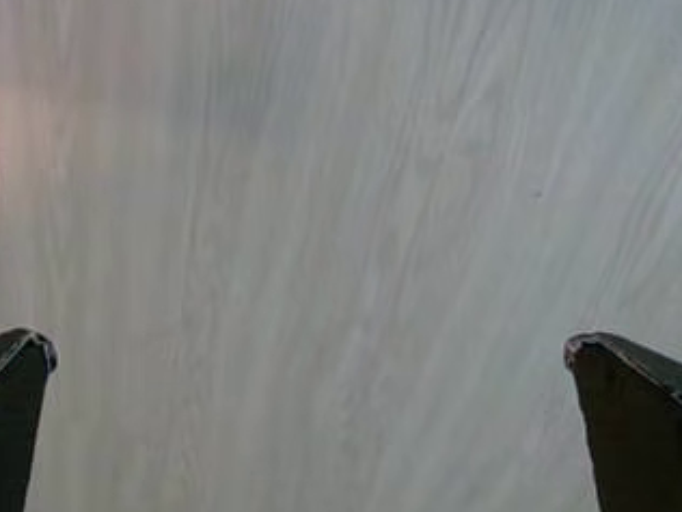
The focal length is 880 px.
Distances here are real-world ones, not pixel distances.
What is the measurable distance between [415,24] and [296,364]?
33.6 centimetres

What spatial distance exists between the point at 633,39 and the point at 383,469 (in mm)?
472

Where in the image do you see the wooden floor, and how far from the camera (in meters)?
(316, 81), 0.630 meters

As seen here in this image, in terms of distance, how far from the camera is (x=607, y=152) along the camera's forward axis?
0.64 meters

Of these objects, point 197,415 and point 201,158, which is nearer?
point 201,158

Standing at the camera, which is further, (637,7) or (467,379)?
(467,379)

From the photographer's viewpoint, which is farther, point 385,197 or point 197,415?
point 197,415

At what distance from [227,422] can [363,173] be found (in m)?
0.32

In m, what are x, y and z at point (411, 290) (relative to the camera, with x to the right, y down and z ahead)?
(0.057, 0.029, 0.735)

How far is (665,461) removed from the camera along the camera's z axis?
0.296ft

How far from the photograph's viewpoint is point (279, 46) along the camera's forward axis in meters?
0.62

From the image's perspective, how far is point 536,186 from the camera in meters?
0.66

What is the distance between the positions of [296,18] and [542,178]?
0.708 feet

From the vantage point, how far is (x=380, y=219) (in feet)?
2.28

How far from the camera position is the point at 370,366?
31.12 inches

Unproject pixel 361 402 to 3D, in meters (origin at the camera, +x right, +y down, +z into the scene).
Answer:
(0.018, 0.137, 0.818)

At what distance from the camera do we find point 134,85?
64.8cm

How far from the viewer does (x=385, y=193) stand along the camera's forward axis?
680mm
